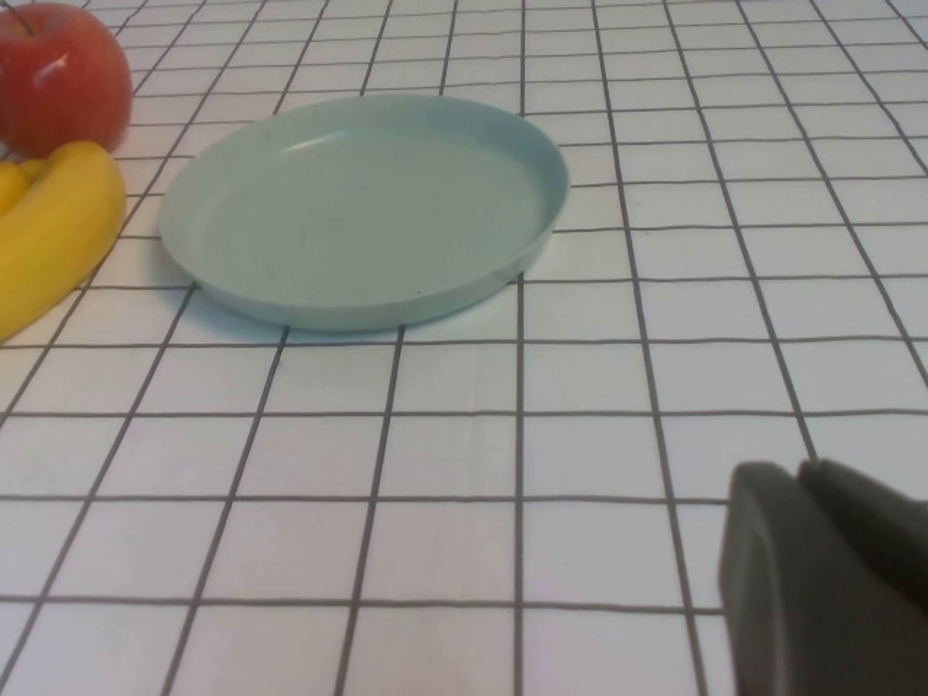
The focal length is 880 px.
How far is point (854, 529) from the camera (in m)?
0.095
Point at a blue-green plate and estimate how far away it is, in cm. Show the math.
Location: (363, 202)
Edges: (158, 229), (566, 199)
Span in pixels = √((566 − 158)² + (229 − 199)²) = 409 px
True span ≈ 18.2 cm
Depth = focal length × true span / span in pixels = 880 × 18.2 / 409 = 39.2 cm
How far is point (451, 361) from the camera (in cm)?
33.9
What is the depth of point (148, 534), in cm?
28.3
